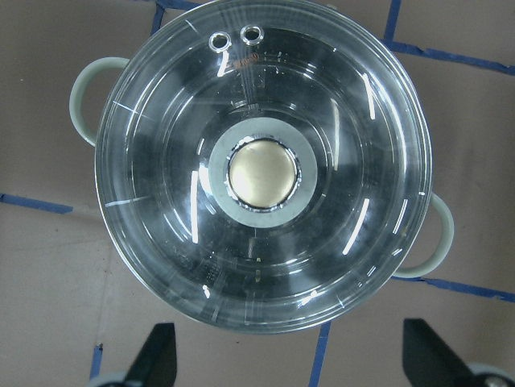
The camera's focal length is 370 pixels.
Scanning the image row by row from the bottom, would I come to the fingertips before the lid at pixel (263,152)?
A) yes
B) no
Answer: A)
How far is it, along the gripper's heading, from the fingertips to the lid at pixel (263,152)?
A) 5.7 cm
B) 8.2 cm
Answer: A)
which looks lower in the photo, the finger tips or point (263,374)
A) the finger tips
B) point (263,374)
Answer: B)
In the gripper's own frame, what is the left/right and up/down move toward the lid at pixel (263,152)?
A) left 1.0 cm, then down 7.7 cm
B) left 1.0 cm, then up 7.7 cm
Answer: B)
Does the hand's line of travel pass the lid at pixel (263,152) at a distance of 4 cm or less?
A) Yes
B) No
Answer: B)
